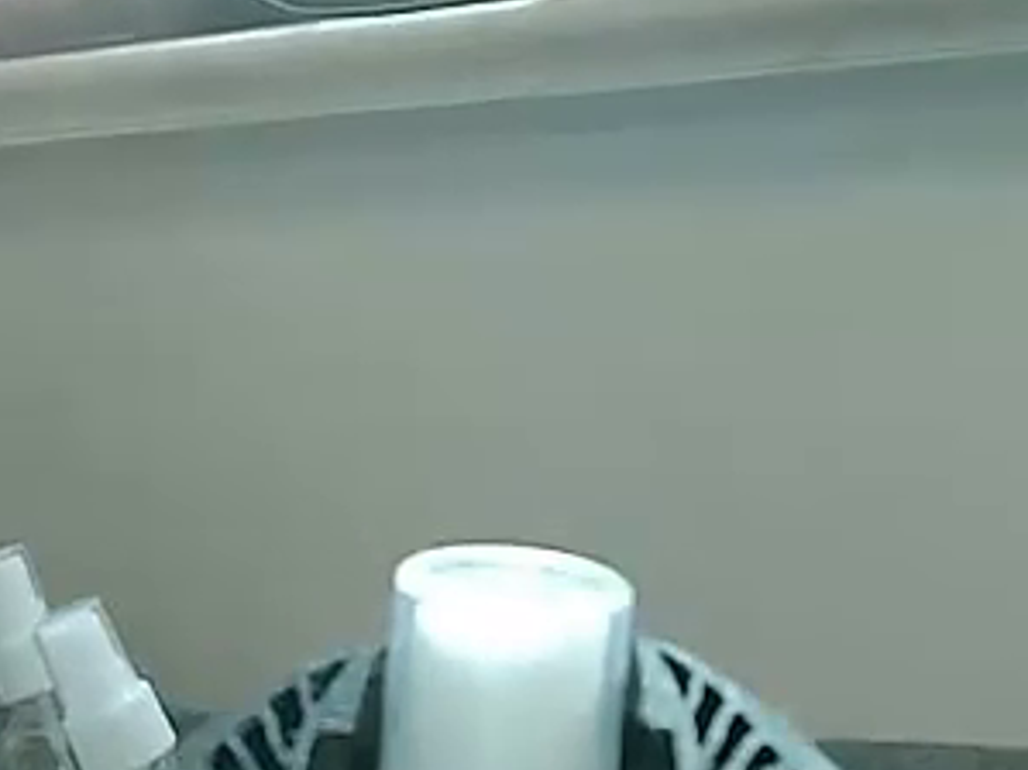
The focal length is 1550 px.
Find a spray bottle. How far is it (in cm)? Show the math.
Location: (115, 713)
Edges: (64, 715), (143, 681)
Size in pixels = sqrt((143 - 64)^2 + (715 - 681)^2) = 86 px
Physical size: about 1.9 cm
Distance = focal length * physical size / size in pixels = 1550 * 1.9 / 86 = 34.2 cm
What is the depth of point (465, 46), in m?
0.473
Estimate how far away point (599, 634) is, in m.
0.109
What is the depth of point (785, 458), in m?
0.516
